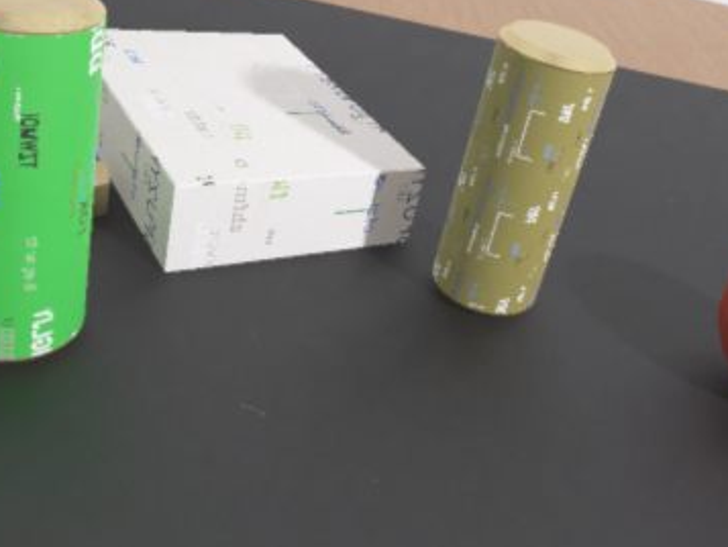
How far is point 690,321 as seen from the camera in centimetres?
46.7

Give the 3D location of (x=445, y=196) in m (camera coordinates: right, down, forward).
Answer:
(0.048, -0.045, 0.530)

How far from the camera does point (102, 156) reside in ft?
1.569

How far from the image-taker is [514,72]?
37.1 centimetres

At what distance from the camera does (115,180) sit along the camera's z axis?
464 mm

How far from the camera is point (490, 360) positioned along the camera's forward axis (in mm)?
406

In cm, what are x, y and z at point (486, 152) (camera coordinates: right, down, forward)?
(5.4, -5.4, 39.4)

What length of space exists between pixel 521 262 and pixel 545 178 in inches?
1.75

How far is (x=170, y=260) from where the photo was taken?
411mm

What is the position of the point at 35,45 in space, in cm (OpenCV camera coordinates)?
(-9.9, -6.9, 28.1)

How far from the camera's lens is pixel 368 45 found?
724 mm

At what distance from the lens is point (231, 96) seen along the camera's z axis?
0.477 metres

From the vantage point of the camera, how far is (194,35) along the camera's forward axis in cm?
53.9

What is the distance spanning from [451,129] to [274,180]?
23.4 centimetres

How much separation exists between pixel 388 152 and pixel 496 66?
0.311 ft
